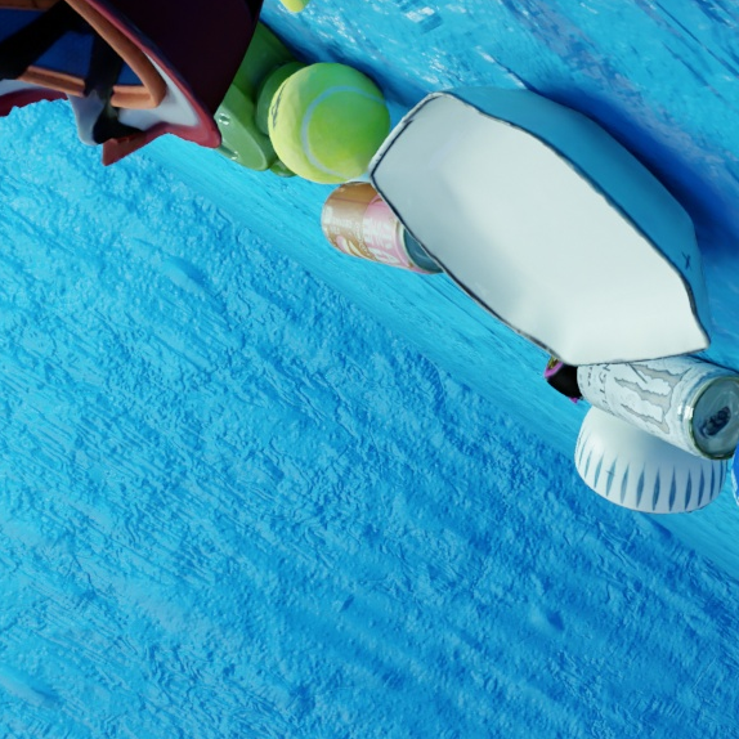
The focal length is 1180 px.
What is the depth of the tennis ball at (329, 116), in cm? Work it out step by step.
Endpoints: (266, 126), (391, 126)
Physical size ≈ 6.8 cm
Size in the image = 391 − 266 = 125 px
Depth = focal length × physical size / size in the image = 1180 × 6.8 / 125 = 64.2 cm
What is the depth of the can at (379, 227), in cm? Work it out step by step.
Endpoints: (348, 182), (424, 273)
Physical size ≈ 8.5 cm
Size in the image = √((424 − 348)² + (273 − 182)²) = 119 px
Depth = focal length × physical size / size in the image = 1180 × 8.5 / 119 = 84.3 cm
